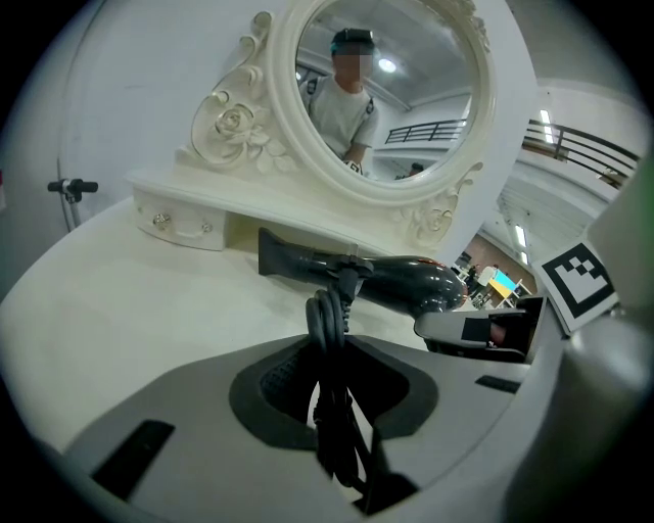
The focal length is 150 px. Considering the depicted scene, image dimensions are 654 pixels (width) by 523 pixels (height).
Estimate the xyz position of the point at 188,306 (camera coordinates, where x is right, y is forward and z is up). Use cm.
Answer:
(-15.9, 13.4, -5.5)

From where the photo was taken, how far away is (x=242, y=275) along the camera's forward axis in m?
0.201

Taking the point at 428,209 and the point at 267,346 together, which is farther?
the point at 428,209

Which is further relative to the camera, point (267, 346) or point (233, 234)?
point (233, 234)

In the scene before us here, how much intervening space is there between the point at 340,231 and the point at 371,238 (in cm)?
7.4

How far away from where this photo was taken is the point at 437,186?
1.023 feet

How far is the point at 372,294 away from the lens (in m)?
0.160

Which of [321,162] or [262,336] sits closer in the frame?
[262,336]

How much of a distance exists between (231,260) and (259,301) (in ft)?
0.268

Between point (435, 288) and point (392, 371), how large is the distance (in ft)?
0.427

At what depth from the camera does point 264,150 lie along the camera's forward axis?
0.753 feet

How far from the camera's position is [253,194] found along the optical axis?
222 millimetres

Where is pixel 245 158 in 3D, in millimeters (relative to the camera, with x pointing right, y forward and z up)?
(-150, 229, 180)

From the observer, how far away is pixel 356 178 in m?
0.276

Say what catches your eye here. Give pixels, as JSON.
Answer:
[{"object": "bundled cord", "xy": [329, 318]}]

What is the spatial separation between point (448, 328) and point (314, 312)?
0.119 m

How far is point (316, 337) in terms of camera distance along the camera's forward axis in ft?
0.289

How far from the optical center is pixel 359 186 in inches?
11.22
